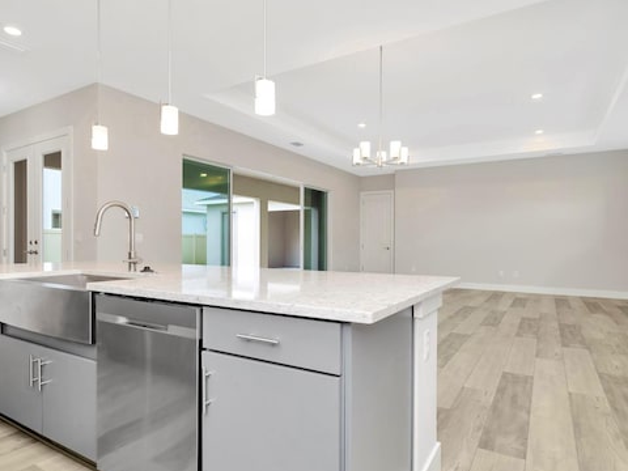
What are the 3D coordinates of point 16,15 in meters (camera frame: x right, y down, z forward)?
(-2.30, -1.70, 2.92)

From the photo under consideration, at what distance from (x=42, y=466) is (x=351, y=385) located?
1.69 m

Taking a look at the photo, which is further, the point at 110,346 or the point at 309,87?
the point at 309,87

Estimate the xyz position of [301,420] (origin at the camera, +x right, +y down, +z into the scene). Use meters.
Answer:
(-0.04, 0.54, 1.11)

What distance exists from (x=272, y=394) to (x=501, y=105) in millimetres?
5872

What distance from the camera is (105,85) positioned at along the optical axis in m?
4.17

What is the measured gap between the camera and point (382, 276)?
1.95m

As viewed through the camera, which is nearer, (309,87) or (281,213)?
(309,87)

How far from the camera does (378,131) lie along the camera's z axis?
7.11 meters

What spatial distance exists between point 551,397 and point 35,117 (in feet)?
20.2

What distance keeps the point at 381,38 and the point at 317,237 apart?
228 inches

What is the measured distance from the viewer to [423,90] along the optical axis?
5.14 meters

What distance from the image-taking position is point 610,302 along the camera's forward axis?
693cm

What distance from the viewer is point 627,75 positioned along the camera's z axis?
416 cm

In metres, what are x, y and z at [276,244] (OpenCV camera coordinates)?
(-0.82, 0.19, 8.31)

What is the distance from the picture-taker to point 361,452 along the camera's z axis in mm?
1115

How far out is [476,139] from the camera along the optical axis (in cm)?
782

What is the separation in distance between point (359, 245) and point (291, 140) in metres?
4.30

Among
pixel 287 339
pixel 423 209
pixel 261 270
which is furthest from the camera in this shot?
pixel 423 209

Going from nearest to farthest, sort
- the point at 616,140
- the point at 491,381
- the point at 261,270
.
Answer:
the point at 261,270
the point at 491,381
the point at 616,140

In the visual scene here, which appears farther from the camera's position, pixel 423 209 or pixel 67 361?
pixel 423 209

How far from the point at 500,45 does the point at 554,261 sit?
18.4ft

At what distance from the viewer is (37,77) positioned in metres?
4.02
